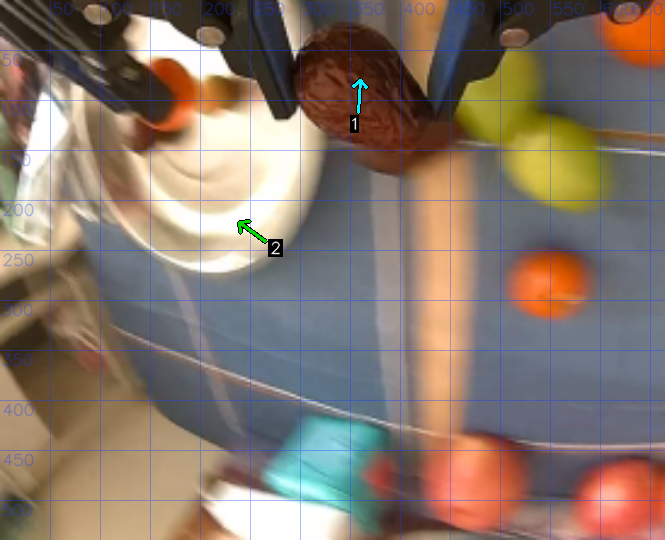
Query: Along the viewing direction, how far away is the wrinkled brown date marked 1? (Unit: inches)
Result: The camera's distance to the wrinkled brown date marked 1 comes out to 3.6 inches.
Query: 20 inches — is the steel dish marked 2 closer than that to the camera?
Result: yes
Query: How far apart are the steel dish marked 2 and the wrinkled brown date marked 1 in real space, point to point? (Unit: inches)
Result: From the steel dish marked 2 to the wrinkled brown date marked 1 it is 7.3 inches.
